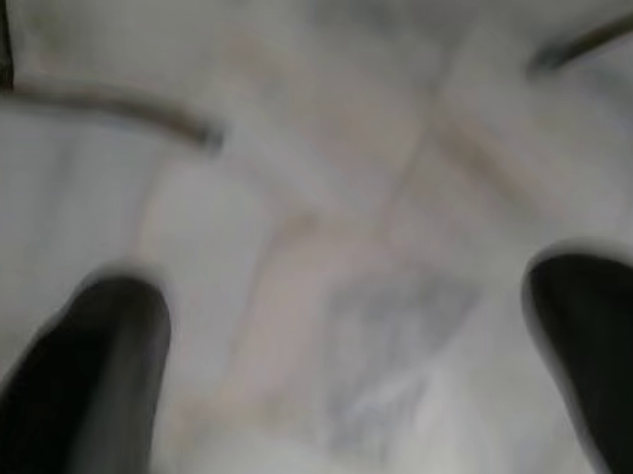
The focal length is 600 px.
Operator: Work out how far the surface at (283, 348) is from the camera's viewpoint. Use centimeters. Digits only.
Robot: 67.1
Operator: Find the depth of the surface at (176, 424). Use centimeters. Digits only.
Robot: 63.2
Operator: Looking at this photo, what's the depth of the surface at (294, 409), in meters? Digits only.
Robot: 0.657
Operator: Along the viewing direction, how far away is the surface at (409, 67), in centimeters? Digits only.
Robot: 83.3
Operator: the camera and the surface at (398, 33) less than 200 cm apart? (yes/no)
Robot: yes
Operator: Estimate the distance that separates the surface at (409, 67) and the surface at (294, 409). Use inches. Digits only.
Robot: 18.9
